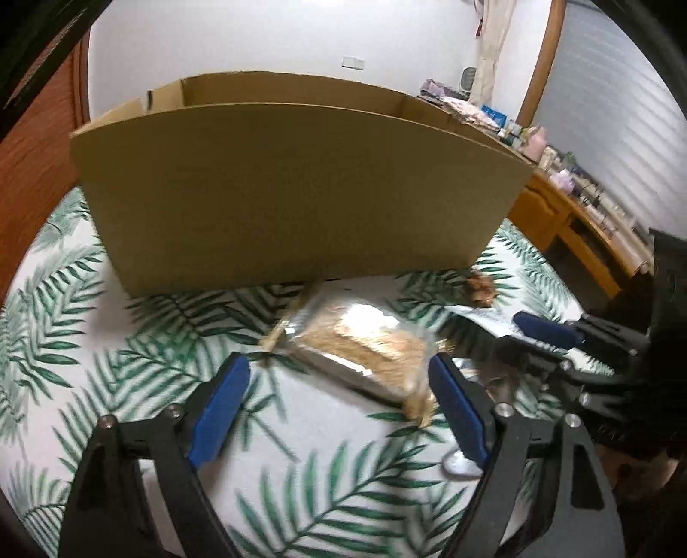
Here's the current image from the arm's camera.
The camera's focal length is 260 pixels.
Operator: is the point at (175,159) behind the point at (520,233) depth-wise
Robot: nope
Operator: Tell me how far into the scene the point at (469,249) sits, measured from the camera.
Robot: 0.217 m
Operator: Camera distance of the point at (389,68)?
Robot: 1.504 m
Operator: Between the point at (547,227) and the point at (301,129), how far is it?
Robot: 1.412 m
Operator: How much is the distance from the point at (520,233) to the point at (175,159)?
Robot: 0.440 m
